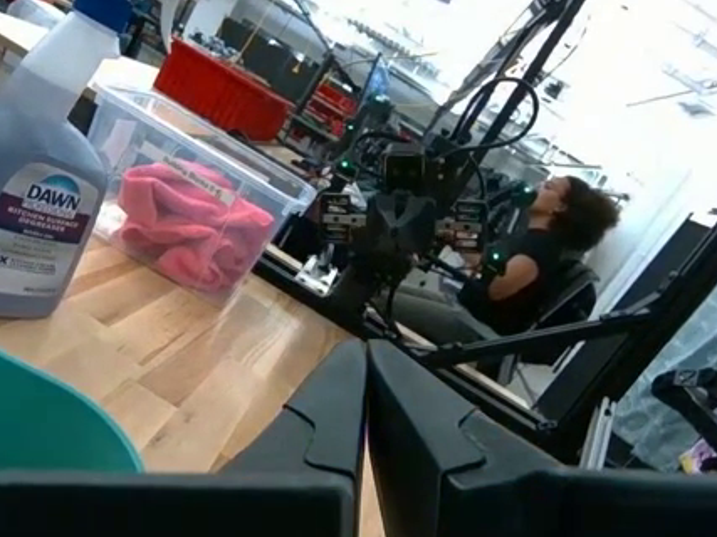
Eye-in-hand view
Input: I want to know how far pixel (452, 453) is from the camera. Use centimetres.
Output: 6.4
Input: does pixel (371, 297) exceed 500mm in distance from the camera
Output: yes
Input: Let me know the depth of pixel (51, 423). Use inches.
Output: 6.8
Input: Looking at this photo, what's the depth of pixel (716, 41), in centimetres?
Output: 507.3
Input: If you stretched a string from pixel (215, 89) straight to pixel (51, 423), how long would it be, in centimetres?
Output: 214.7
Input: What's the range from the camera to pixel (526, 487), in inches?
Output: 1.8
